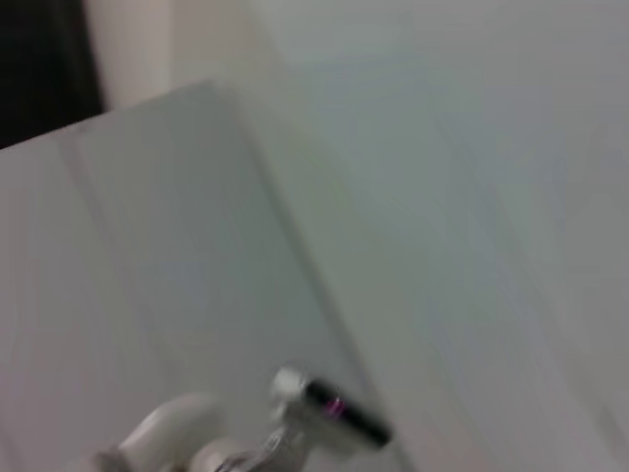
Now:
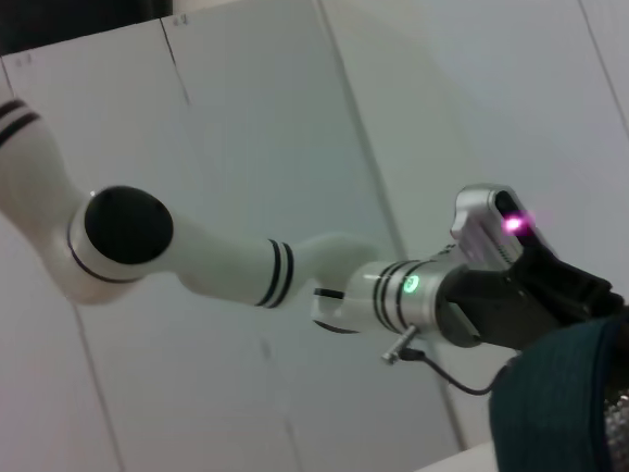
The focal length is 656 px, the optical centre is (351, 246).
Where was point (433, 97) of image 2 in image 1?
[359, 199]
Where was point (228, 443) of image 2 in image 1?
out of view
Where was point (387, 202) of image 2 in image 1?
[335, 290]
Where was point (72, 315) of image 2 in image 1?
[15, 454]
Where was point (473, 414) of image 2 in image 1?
out of view
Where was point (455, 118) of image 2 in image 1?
[382, 223]
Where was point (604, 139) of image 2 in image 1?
[526, 275]
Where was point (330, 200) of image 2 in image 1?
[276, 295]
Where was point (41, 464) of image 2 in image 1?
out of view
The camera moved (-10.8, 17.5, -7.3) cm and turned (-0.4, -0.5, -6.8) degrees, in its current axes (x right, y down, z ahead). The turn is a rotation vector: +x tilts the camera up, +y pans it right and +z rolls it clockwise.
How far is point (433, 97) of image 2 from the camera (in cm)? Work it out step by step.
In image 1: (359, 199)
Lens distortion: small
Corrected for the turn = (359, 199) rotated by (0.4, 0.5, 6.8) degrees = (371, 196)
Shift in y = 196 − 97 = 99 px
Pixels from centre = 196 − 246 = -50 px
Depth = (focal length × move down − pixels from centre × move ahead) / shift = (656 × 17.5 − (-50) × (-7.3)) / 99 = (11480 − 365) / 99 = 11115 / 99 = 112.3 cm
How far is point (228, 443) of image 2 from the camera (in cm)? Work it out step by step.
In image 1: out of view, so can't triangulate
Depth by eye ≈ 138.7 cm
